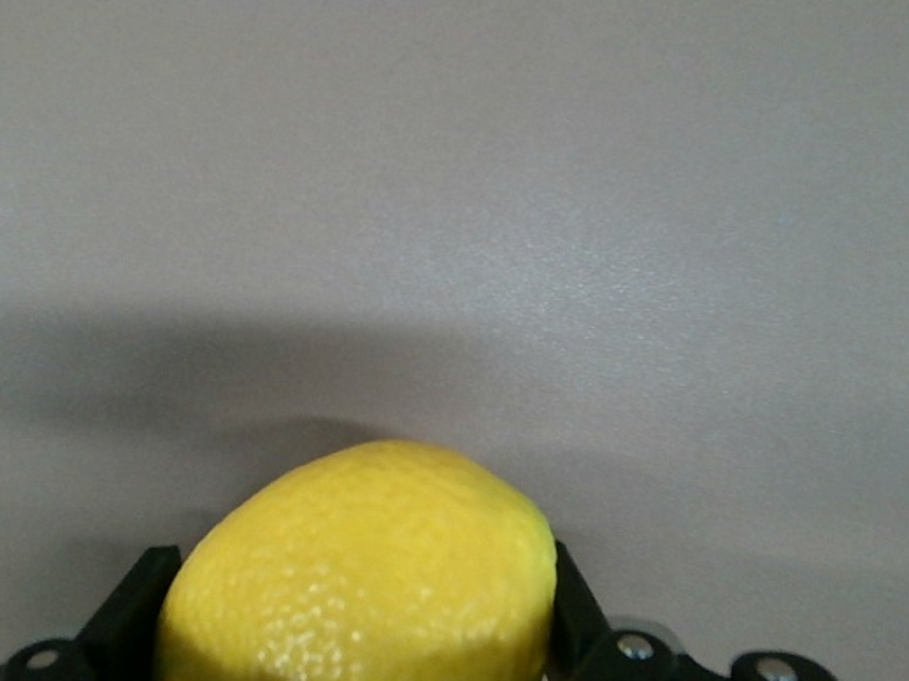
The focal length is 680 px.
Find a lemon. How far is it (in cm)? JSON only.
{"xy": [376, 592], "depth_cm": 11.6}
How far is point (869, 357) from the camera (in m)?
0.179
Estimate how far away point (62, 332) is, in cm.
18.3
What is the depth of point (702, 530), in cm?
17.8
